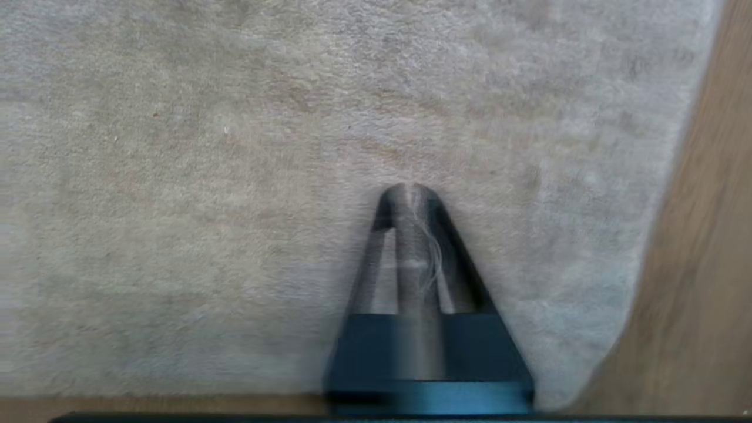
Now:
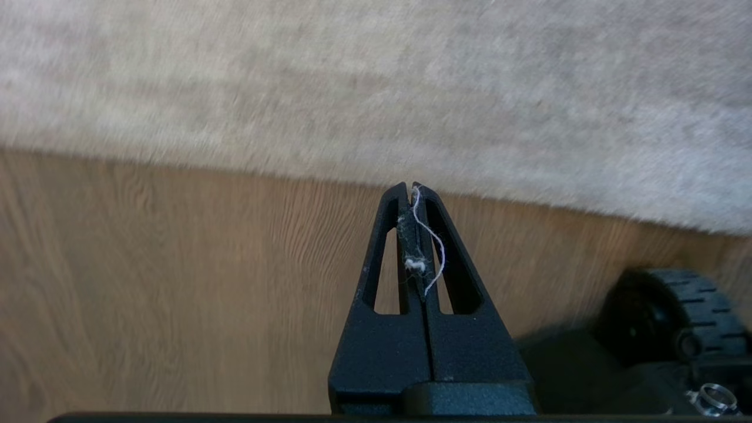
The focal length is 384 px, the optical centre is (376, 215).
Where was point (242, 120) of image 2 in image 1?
[41, 346]
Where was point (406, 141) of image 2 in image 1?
[231, 349]
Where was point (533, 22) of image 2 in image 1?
[338, 240]
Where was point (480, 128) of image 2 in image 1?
[304, 331]
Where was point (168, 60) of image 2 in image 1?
out of view
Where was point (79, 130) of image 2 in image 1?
out of view
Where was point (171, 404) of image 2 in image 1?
out of view
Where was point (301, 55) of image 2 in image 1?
[110, 279]
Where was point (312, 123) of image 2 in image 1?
[125, 341]
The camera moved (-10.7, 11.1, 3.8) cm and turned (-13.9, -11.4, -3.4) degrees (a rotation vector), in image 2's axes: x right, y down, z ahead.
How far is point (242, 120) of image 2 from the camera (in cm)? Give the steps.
In image 1: (41, 346)
Lens distortion: small
Without the rotation = (41, 346) rotated by (13.9, 11.4, 3.4) degrees = (164, 223)
Disparity in y = 223 − 120 = 103 px
Pixels from centre = 223 − 215 = 8 px
Depth = (focal length × move down − pixels from centre × move ahead) ÷ disparity = (384 × 11.1 − 8 × 3.8) ÷ 103 = (4262.4 − 30.4) ÷ 103 = 4232 ÷ 103 = 41.1 cm
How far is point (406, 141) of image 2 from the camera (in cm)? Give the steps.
In image 1: (231, 349)
Lens distortion: small
Without the rotation = (231, 349) rotated by (13.9, 11.4, 3.4) degrees = (314, 241)
Disparity in y = 241 − 141 = 100 px
Pixels from centre = 241 − 215 = 26 px
Depth = (focal length × move down − pixels from centre × move ahead) ÷ disparity = (384 × 11.1 − 26 × 3.8) ÷ 100 = (4262.4 − 98.8) ÷ 100 = 4163.6 ÷ 100 = 41.6 cm
